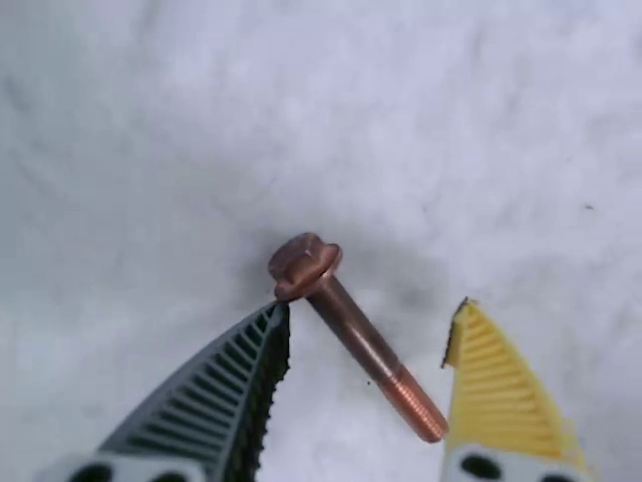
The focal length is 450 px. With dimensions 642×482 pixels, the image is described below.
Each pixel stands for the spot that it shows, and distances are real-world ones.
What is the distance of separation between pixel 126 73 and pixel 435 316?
10.8cm

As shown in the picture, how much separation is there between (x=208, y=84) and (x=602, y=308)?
0.133 meters

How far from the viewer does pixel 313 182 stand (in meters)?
0.125

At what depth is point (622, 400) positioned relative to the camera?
148 millimetres

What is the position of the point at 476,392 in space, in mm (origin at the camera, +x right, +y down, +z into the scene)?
(33, 32, 96)

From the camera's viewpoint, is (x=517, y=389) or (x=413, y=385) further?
(x=413, y=385)

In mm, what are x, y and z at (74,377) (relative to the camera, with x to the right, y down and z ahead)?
(-71, 39, 130)

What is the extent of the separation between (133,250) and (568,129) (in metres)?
0.125

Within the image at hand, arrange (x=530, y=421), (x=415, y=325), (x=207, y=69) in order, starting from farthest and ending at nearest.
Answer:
(x=415, y=325) → (x=207, y=69) → (x=530, y=421)

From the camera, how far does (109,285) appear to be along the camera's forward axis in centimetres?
12.6

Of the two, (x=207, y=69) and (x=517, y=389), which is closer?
(x=517, y=389)

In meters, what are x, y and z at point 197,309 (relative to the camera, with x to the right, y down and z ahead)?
(-0.036, 0.019, 0.130)

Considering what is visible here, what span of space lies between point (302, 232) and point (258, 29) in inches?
2.11

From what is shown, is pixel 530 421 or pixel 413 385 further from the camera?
pixel 413 385

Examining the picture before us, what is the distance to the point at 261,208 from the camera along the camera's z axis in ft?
0.410

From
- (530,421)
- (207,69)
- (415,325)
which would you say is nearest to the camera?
(530,421)

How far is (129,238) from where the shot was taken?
12.4 cm

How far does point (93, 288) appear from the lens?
0.126 m

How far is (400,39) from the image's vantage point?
0.389 feet

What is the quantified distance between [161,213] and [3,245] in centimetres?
4.2

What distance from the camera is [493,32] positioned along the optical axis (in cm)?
12.0

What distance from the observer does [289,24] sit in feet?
0.379

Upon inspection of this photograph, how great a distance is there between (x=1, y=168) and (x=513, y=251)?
142 mm
